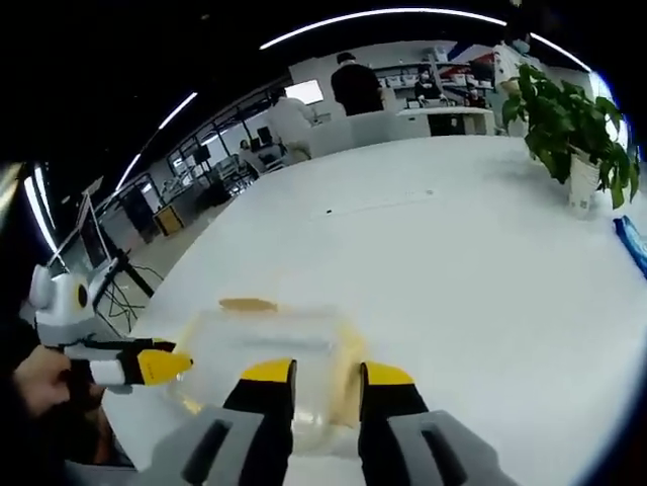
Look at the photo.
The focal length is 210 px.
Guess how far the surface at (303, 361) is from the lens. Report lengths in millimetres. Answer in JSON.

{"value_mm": 192}

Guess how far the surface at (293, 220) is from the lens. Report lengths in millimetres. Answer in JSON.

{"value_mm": 460}

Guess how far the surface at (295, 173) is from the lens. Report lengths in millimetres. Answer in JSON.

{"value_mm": 815}

